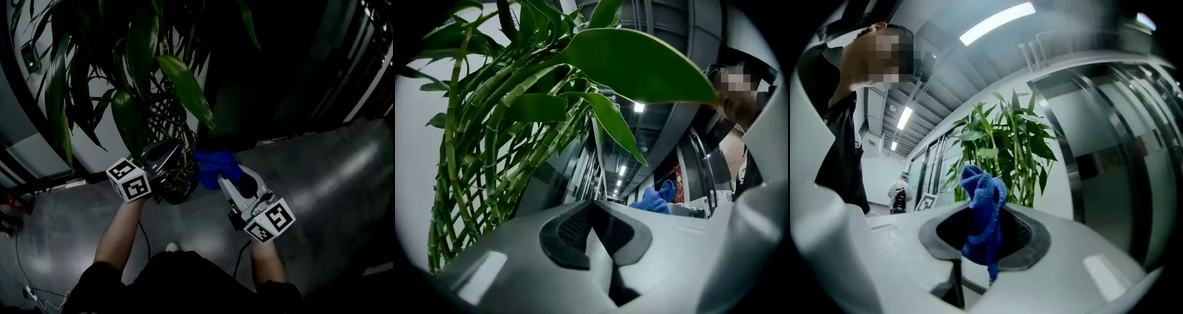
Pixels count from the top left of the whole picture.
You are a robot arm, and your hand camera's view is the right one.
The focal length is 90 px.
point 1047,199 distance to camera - 0.64 m.
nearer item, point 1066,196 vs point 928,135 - Point 1066,196.
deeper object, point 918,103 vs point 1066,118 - Point 918,103.
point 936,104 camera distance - 2.12 m.
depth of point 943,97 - 1.98 m.
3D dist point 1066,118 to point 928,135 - 3.67 m.
